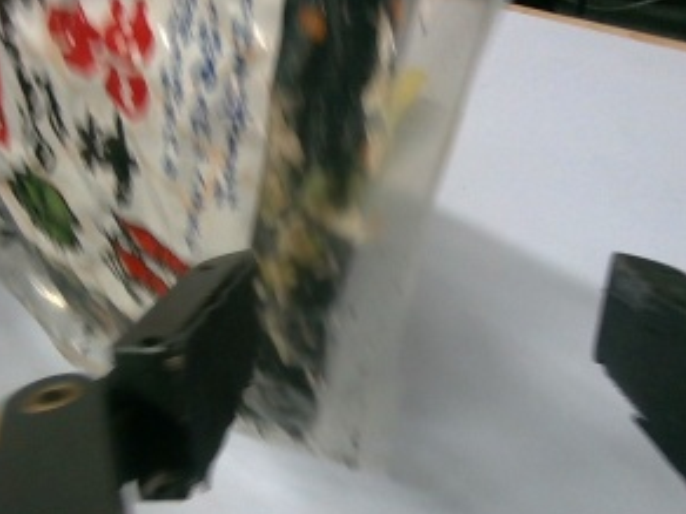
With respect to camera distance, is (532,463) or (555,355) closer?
(532,463)

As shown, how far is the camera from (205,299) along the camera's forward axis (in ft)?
0.283

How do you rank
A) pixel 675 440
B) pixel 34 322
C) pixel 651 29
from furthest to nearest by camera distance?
pixel 651 29, pixel 34 322, pixel 675 440

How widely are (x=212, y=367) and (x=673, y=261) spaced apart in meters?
0.251

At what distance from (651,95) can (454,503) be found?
1.031ft

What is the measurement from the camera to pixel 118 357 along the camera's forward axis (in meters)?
0.072

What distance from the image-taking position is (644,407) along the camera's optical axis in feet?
0.253

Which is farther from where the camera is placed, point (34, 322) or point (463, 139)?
point (463, 139)

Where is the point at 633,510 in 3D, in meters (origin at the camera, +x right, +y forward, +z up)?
(0.106, 0.177, -0.093)

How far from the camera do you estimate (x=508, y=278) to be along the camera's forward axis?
0.849 feet

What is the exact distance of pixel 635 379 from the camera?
3.11 inches

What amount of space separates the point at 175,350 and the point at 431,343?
182 millimetres

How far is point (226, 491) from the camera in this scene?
8.27 inches

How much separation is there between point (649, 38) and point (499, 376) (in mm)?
354

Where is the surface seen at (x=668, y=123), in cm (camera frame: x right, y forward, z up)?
(21.5, 32.3, 8.9)

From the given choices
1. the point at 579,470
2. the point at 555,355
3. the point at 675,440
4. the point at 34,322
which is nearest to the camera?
the point at 675,440

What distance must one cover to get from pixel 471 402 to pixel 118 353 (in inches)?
6.92

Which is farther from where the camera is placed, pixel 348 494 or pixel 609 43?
pixel 609 43

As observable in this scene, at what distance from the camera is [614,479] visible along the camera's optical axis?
18.6 centimetres

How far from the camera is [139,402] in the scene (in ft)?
0.243

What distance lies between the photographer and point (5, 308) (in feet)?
1.004

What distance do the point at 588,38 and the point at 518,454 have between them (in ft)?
1.189

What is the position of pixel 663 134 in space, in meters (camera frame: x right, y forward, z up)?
(0.207, 0.315, 0.079)
